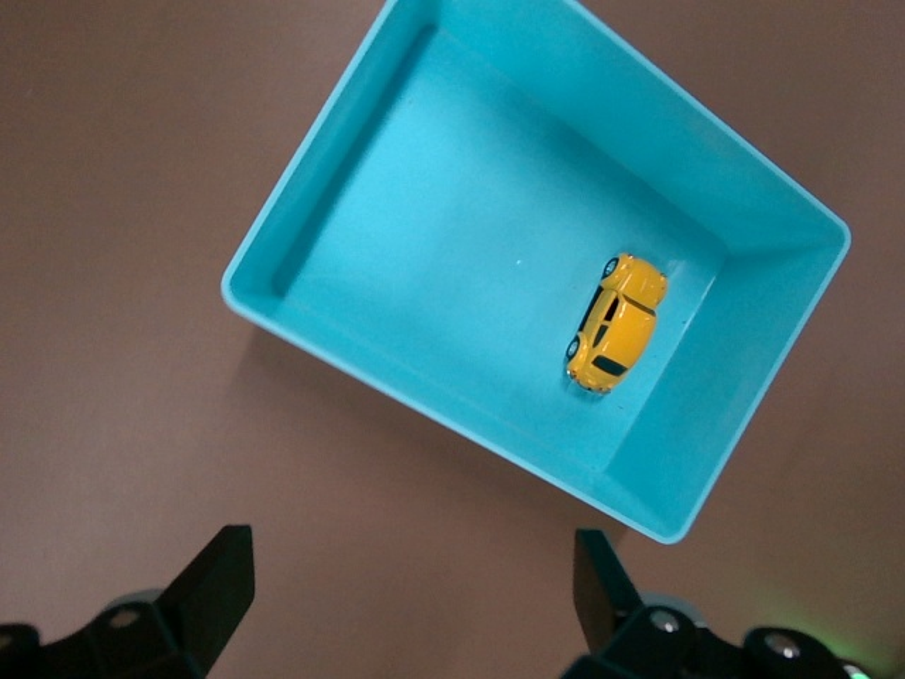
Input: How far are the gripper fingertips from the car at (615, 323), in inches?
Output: 10.8 in
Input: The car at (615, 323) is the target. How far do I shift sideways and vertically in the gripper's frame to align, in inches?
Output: right 5.1 in, up 1.8 in
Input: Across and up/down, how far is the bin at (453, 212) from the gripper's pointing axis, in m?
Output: right 0.011 m, up 0.125 m
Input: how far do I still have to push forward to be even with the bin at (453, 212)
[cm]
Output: 25.1 cm
